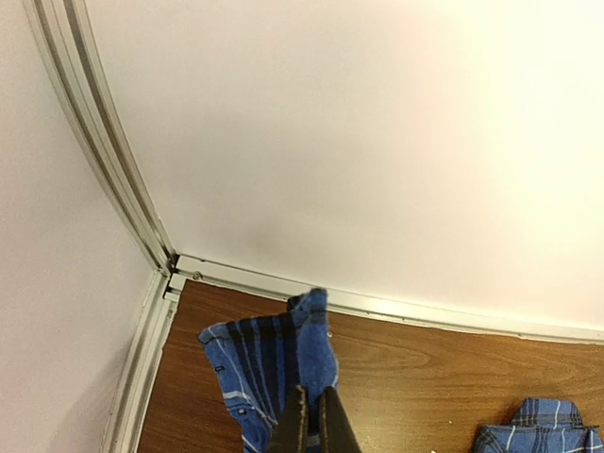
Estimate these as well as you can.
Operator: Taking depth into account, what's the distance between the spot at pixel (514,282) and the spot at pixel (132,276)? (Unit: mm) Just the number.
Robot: 502
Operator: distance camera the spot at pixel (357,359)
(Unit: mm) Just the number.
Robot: 378
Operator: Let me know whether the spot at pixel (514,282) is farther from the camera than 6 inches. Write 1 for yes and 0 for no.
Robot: 1
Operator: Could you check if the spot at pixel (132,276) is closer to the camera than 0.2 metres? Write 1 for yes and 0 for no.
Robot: 0
